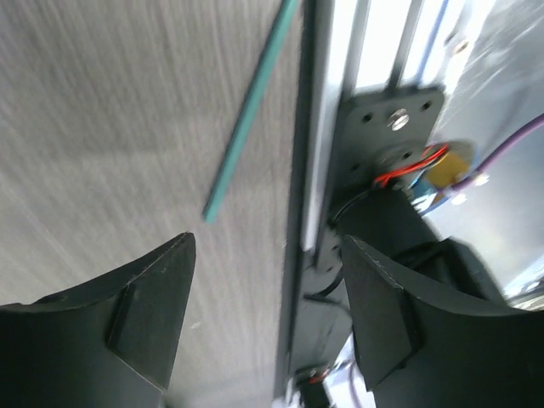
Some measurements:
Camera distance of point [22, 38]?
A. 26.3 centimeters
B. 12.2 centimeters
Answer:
B
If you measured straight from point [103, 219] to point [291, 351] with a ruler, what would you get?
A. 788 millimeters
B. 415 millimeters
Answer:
B
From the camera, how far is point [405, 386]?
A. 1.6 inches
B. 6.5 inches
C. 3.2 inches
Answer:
C
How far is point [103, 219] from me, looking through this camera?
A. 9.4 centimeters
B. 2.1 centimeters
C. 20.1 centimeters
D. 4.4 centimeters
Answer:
C
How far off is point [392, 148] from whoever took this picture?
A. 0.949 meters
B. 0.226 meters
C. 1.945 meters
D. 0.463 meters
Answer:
B
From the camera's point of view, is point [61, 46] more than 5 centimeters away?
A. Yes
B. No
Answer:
A
